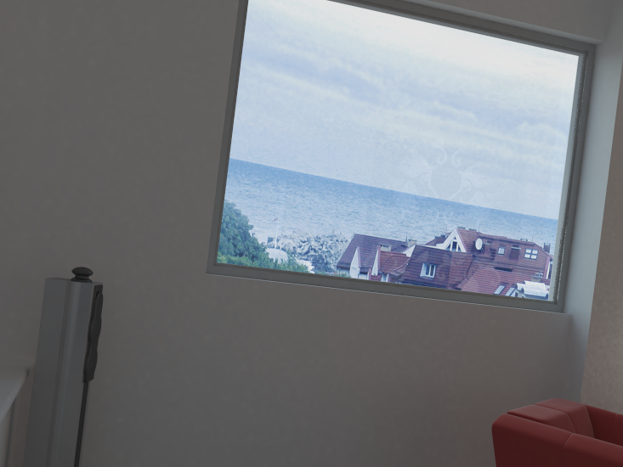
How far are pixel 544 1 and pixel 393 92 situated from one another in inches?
45.3

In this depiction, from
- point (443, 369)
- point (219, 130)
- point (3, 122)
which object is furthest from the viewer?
point (443, 369)

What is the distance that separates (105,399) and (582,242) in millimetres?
3111

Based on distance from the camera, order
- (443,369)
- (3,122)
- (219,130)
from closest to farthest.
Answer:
(3,122) → (219,130) → (443,369)

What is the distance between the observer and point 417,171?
4738 millimetres

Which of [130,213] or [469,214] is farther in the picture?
[469,214]

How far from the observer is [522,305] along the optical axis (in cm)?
490

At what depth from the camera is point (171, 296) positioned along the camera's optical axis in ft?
13.9

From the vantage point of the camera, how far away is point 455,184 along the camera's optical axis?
189 inches

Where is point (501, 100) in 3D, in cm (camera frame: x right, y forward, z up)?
(123, 489, 86)

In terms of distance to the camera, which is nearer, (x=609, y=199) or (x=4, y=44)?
(x=4, y=44)

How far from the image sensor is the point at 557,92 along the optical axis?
499 centimetres

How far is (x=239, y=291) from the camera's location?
4.32m

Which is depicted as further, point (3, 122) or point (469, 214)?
point (469, 214)

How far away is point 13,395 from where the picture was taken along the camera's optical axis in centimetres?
317

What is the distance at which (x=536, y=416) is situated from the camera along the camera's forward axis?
3.60 m

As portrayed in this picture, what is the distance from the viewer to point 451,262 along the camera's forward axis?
4.80 m

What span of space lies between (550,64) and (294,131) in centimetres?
180

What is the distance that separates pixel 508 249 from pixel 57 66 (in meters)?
2.94

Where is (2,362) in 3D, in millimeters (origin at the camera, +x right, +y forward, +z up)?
(-1565, 3833, -654)

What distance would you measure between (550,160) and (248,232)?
208cm

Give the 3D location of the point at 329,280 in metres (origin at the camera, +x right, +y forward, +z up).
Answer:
(0.11, 4.56, -0.29)

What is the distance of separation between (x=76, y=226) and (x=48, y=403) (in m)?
0.97
